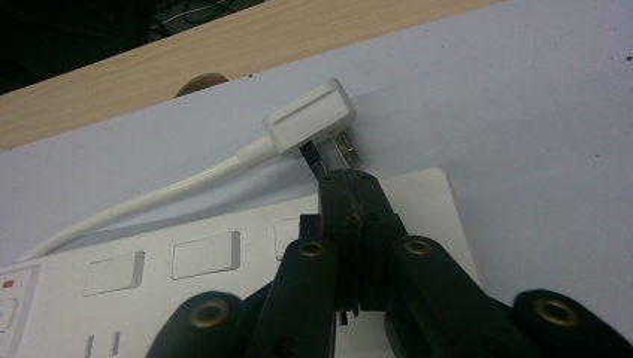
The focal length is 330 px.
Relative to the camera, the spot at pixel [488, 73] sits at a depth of 147 mm.
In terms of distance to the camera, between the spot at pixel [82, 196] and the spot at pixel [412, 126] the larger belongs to the spot at pixel [82, 196].
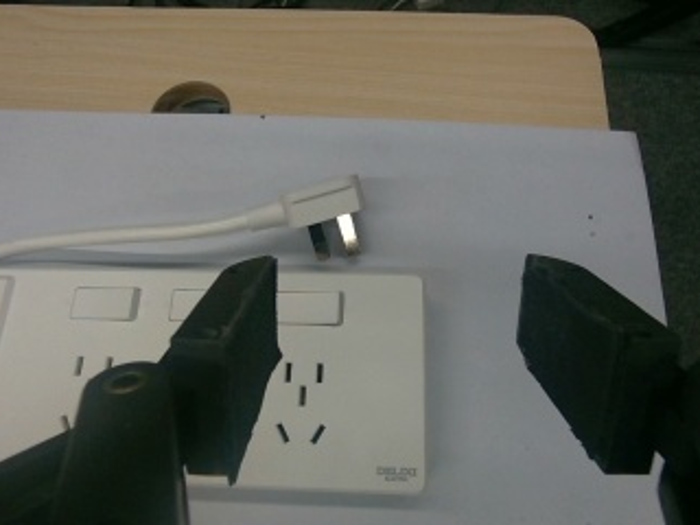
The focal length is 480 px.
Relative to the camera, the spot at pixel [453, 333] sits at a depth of 218 mm.
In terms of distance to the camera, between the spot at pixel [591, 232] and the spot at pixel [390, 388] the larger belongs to the spot at pixel [591, 232].
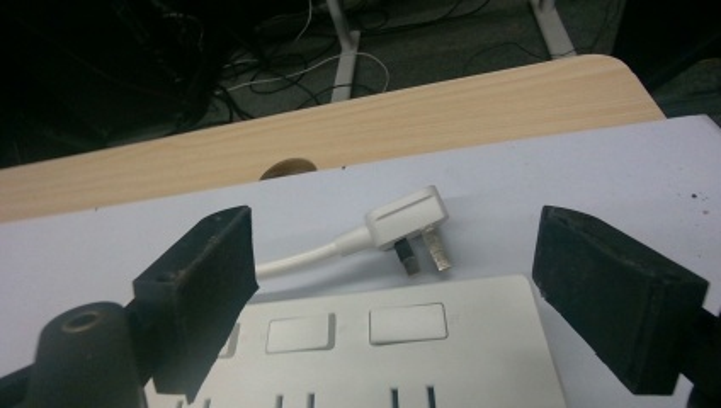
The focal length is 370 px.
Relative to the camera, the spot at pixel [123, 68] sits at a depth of 1397 mm.
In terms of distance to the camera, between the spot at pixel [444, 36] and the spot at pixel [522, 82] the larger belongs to the spot at pixel [444, 36].
